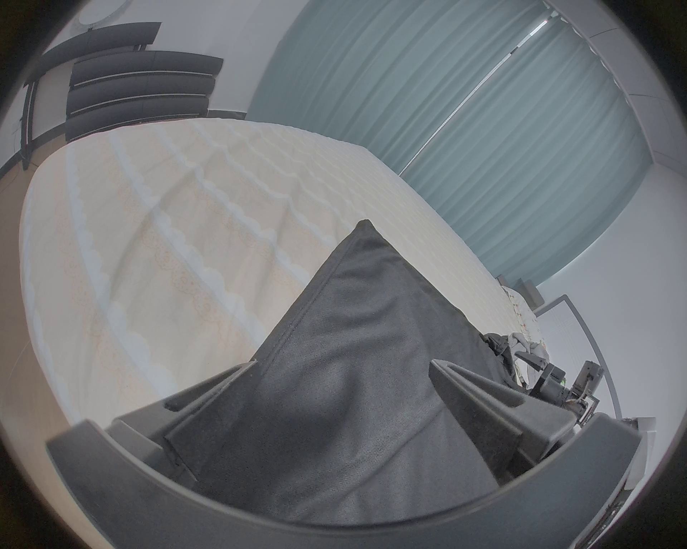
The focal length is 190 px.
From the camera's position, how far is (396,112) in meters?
1.08

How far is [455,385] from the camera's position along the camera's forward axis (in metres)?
0.06

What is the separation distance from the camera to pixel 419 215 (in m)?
0.69

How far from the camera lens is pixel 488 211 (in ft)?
3.93

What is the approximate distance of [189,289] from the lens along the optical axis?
0.389 feet

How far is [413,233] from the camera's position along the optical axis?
1.601ft

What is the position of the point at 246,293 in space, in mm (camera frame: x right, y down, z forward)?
(-81, 16, 146)

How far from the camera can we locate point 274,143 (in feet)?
1.17

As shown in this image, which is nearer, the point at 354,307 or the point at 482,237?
the point at 354,307

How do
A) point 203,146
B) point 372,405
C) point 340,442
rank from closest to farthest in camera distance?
point 340,442
point 372,405
point 203,146

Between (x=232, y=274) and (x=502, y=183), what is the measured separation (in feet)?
5.74

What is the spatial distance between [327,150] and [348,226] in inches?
16.68

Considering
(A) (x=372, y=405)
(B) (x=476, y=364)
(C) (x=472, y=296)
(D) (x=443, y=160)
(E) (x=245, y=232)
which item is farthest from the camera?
(D) (x=443, y=160)

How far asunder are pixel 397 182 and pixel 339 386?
3.390ft

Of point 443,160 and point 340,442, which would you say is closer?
point 340,442

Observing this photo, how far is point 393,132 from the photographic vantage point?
117.7cm

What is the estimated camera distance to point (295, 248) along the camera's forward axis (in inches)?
8.27

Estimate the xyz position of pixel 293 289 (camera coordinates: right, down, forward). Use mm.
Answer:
(-47, 14, 177)

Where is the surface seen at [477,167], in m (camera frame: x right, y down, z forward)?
(1.013, -0.808, 1.072)

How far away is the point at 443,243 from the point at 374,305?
0.59m

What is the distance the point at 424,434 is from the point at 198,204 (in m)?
0.34

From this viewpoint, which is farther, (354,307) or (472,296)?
(472,296)

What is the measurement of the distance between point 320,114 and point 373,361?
1.85m
